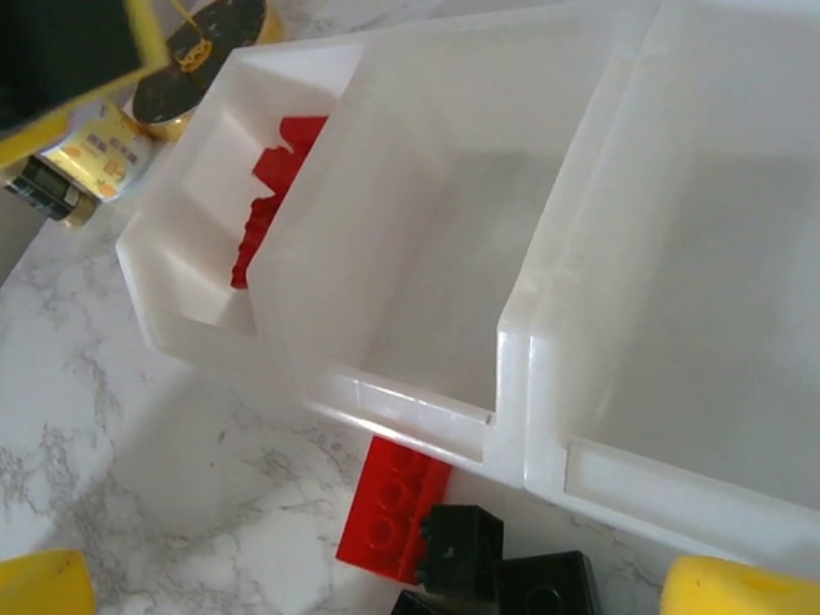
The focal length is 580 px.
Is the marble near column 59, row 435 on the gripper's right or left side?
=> Left!
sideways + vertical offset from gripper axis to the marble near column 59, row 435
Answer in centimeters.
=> Move the gripper 22.4 cm left and 14.5 cm down.
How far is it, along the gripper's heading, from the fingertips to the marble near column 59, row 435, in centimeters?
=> That'd be 27.4 cm.
